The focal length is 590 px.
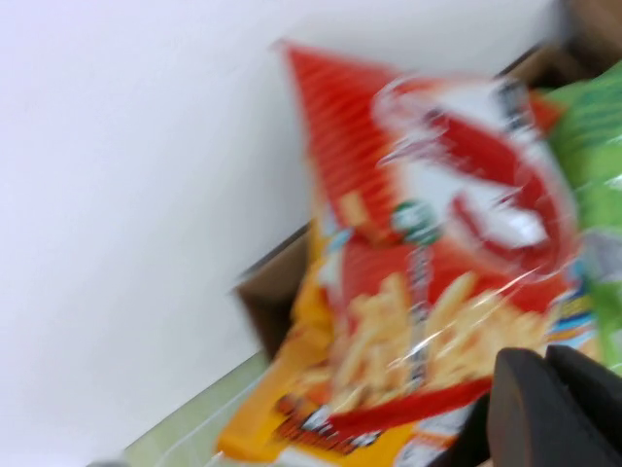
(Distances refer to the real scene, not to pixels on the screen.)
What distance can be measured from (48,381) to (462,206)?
407mm

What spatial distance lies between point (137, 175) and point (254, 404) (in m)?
0.17

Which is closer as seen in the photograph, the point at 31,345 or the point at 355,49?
the point at 355,49

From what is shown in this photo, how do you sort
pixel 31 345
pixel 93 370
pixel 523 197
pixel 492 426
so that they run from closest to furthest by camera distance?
pixel 492 426, pixel 523 197, pixel 31 345, pixel 93 370

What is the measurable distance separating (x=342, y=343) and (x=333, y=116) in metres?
0.11

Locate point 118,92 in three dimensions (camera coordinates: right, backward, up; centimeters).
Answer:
(-10.1, -31.6, 8.0)

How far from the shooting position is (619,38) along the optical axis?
35.2 cm

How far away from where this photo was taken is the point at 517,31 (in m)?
0.41

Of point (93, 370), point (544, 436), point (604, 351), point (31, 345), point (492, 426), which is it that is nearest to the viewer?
point (544, 436)

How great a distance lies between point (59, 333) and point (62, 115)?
0.22 metres

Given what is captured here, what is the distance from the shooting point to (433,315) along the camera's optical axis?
27.0cm

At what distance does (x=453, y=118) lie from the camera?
0.904 ft

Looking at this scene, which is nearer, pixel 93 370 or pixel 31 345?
pixel 31 345

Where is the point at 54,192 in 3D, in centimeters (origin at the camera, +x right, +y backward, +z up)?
(-15.0, -35.0, 2.9)

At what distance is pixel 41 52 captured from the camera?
28.2 cm

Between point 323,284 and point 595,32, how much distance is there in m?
0.24

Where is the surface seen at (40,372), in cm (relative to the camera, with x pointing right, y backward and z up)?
(-22.6, -49.9, -11.0)

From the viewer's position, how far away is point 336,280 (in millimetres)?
304

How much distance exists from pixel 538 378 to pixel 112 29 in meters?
0.27

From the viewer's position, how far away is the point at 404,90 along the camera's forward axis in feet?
0.92

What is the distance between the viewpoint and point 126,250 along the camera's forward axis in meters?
0.42

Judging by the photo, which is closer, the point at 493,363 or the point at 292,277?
the point at 493,363

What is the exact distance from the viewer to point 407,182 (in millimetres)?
282
